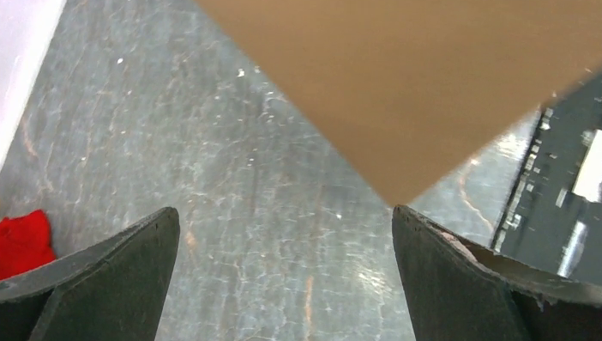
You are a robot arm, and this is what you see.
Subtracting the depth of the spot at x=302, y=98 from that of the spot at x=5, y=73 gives 16.8 cm.
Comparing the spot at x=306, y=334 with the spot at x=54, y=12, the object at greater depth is the spot at x=54, y=12.
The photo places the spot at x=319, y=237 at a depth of 44.7 cm.
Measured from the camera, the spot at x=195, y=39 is 51.5 cm away.
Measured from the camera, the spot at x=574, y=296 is 6.2 cm away.
